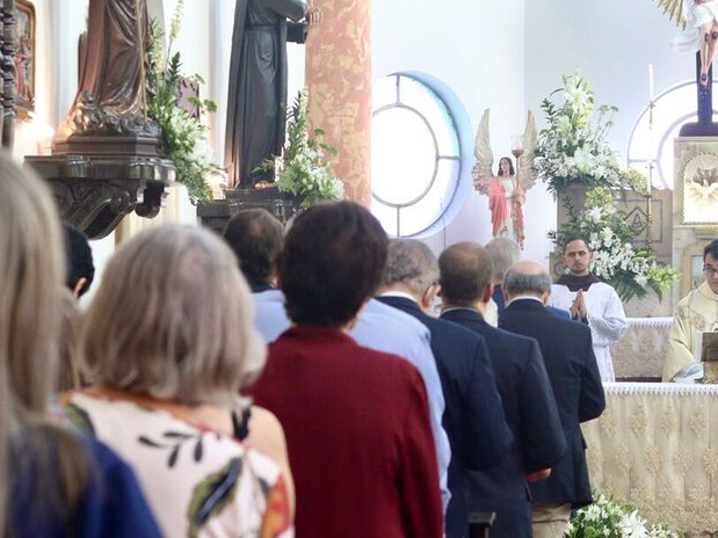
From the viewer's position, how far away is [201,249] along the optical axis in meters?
2.60

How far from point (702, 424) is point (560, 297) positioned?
2.96 metres

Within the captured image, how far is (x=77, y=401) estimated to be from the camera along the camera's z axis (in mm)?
2607

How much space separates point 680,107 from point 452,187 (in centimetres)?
311

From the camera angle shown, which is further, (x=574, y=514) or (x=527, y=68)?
(x=527, y=68)

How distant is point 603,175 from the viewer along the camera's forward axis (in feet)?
59.4

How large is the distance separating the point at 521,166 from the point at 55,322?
691 inches

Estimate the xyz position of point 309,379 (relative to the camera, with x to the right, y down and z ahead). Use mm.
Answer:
(-105, 234, 3682)

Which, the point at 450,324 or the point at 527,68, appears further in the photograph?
the point at 527,68

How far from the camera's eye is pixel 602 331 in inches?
466

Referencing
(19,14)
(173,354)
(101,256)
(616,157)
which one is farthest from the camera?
(616,157)

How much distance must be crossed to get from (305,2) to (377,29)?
274 inches

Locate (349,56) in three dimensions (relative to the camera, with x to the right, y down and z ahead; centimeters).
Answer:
(-7, -149, 1219)

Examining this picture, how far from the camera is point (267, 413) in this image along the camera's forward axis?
2.87m

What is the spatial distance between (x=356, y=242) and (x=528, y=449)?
7.45 ft

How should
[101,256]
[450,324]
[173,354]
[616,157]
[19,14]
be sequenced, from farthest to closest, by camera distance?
[616,157] > [101,256] > [19,14] > [450,324] > [173,354]

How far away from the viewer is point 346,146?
1223 cm

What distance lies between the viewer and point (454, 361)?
4.92 m

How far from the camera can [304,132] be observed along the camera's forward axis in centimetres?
1182

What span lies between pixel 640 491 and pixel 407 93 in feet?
38.1

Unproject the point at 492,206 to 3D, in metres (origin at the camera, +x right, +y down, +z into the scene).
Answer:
(1.46, -0.68, 19.09)

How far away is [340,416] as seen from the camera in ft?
12.0
